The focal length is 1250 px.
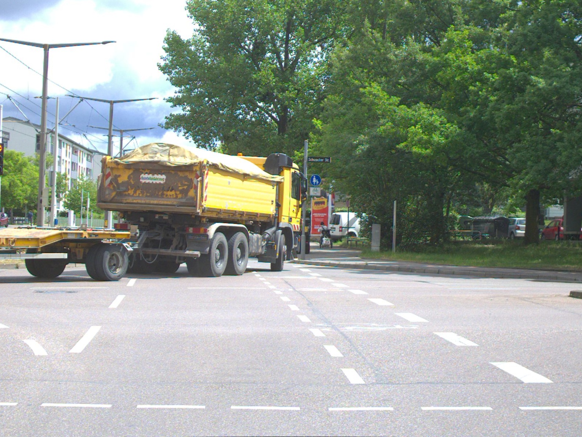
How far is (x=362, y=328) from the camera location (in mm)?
15722

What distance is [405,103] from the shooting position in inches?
1682

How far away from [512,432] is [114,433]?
2.65 metres

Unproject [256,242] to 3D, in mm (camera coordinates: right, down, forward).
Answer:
(-859, 594, 31246)

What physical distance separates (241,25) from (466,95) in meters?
38.2

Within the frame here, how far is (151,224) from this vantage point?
95.2ft

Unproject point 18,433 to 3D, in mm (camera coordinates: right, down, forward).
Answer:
(-1765, 1386, 8069)

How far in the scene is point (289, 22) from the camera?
7950cm

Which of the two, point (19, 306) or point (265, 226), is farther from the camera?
point (265, 226)

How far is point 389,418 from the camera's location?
884 cm

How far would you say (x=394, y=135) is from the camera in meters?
42.8

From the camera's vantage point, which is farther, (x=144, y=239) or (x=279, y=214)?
(x=279, y=214)

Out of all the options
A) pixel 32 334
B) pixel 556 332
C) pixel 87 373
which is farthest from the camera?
pixel 556 332

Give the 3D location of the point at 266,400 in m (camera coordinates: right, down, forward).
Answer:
(-0.19, 1.40, 9.67)

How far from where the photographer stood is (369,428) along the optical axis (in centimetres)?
860

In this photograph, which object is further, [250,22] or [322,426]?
[250,22]

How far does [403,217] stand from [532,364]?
33.7 m

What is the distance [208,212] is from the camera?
2819 centimetres

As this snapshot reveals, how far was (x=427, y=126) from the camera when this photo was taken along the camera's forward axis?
139 feet

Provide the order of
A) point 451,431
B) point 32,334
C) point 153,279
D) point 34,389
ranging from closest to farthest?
point 451,431, point 34,389, point 32,334, point 153,279

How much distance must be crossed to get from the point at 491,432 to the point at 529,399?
1428mm

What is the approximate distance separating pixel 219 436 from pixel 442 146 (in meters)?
34.1

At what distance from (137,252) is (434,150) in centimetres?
1534
